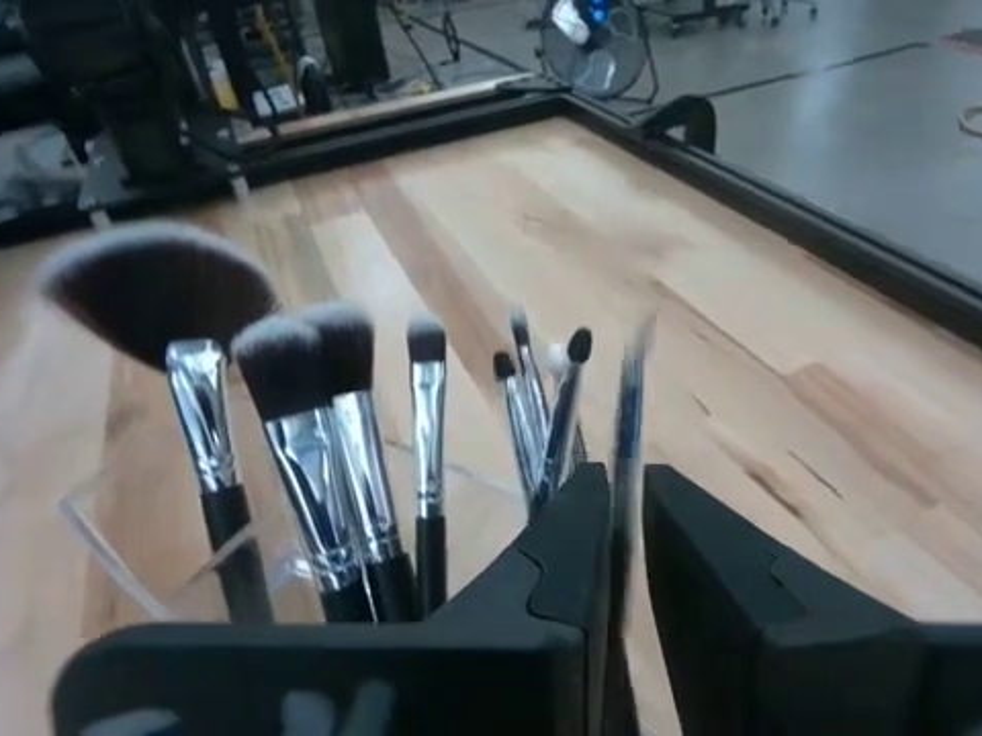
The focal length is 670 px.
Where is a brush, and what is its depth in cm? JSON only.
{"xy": [279, 344], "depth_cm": 17.2}
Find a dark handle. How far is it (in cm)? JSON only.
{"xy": [224, 503], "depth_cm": 19.8}
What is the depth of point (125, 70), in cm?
48.7
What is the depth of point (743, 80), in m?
3.41
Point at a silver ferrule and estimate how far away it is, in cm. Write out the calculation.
Pixel: (197, 358)
Opposite edges: (193, 339), (209, 492)
Size in the image = sqrt((209 - 193)^2 + (492 - 339)^2) = 154 px
Physical size ≈ 4.6 cm
Depth = focal length * physical size / size in the image = 670 * 4.6 / 154 = 20.0 cm
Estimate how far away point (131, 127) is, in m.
0.51
